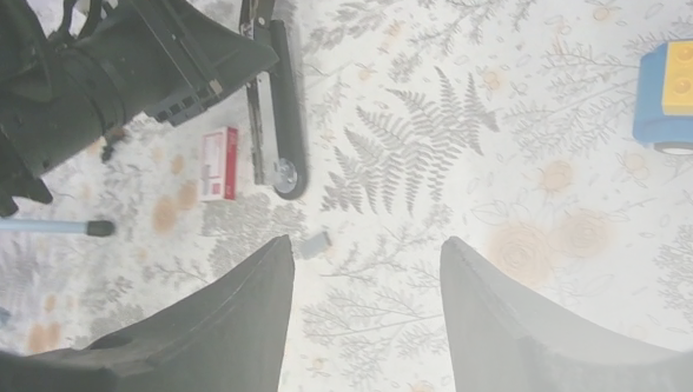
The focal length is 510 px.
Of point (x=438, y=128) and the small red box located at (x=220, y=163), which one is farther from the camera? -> small red box located at (x=220, y=163)
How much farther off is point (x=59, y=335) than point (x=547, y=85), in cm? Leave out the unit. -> 29.7
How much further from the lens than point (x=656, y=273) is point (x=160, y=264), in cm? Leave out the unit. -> 25.1
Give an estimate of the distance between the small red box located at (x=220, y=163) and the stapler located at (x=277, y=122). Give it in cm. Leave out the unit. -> 8.3
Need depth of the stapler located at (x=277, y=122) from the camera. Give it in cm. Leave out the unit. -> 42.3
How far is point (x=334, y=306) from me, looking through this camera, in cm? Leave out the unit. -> 40.0
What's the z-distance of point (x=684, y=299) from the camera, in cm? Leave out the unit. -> 26.9
